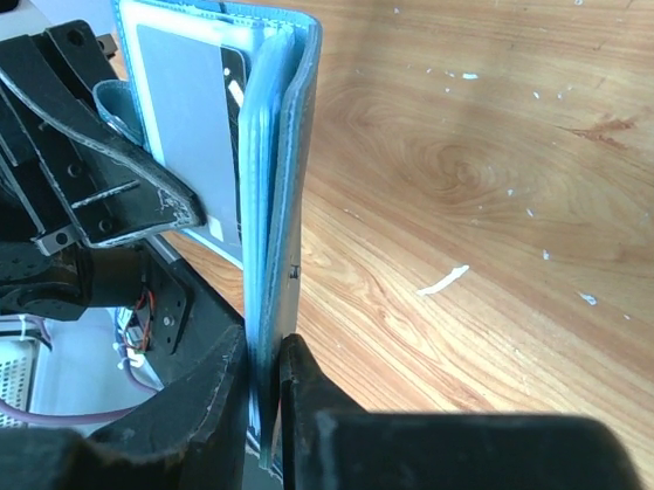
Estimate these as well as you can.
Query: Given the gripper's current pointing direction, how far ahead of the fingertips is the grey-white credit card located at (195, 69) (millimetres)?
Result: 74 mm
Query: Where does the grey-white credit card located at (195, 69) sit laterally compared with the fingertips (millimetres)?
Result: left 23 mm
